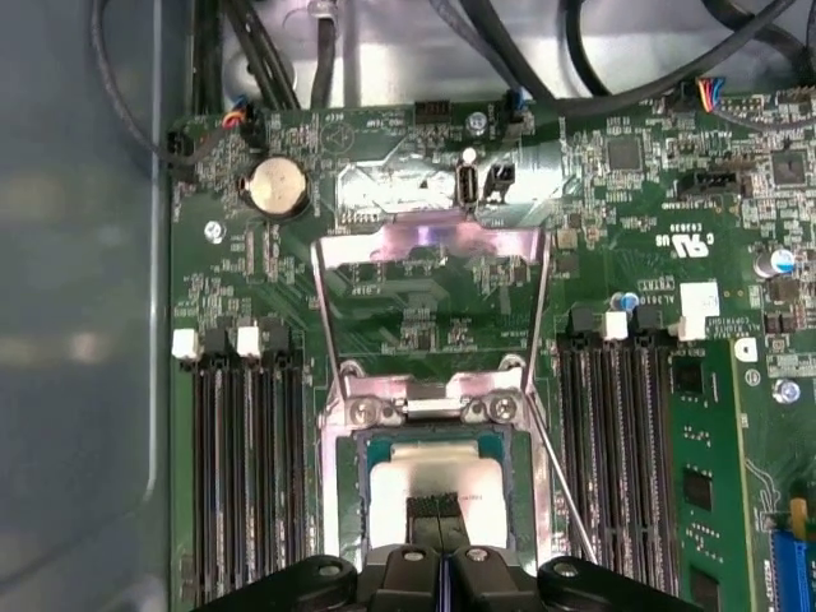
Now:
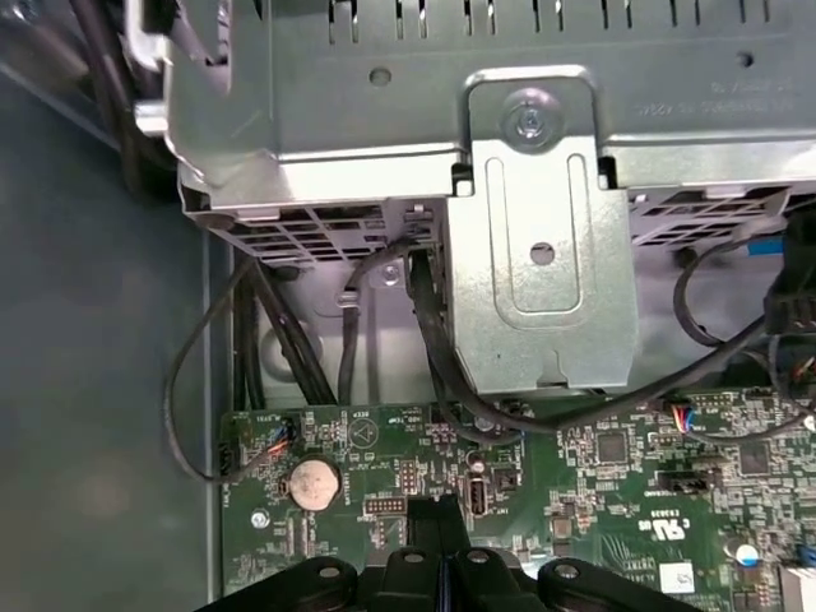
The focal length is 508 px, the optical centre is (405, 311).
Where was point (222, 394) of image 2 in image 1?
[177, 103]
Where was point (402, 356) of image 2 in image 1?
[384, 75]
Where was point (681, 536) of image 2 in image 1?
[704, 253]
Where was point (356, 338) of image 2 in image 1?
[332, 56]
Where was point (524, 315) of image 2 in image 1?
out of view
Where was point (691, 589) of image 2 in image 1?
[716, 312]
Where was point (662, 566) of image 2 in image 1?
[683, 286]
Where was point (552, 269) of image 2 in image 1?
out of view
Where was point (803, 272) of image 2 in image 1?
out of view
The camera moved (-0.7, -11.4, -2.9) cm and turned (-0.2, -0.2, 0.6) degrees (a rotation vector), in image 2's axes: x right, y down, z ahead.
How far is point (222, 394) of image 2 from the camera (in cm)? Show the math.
In image 1: (177, 103)
Lens distortion: small
Without the rotation = (177, 103) rotated by (0.2, 0.2, -0.6) degrees = (177, 104)
Shift in y = 104 − 394 = -290 px
Pixels from centre = 104 − 311 = -207 px
Depth = (focal length × move down − pixels from centre × move ahead) ÷ shift = (508 × (-11.4) − (-207) × (-2.9)) ÷ (-290) = (-5791.2 − 600.3) ÷ (-290) = -6391.5 ÷ (-290) = 22.0 cm
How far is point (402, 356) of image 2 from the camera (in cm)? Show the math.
In image 1: (384, 75)
Lens distortion: small
Without the rotation = (384, 75) rotated by (0.2, 0.2, -0.6) degrees = (383, 73)
Shift in y = 73 − 356 = -283 px
Pixels from centre = 73 − 311 = -238 px
Depth = (focal length × move down − pixels from centre × move ahead) ÷ shift = (508 × (-11.4) − (-238) × (-2.9)) ÷ (-283) = (-5791.2 − 690.2) ÷ (-283) = -6481.4 ÷ (-283) = 22.9 cm
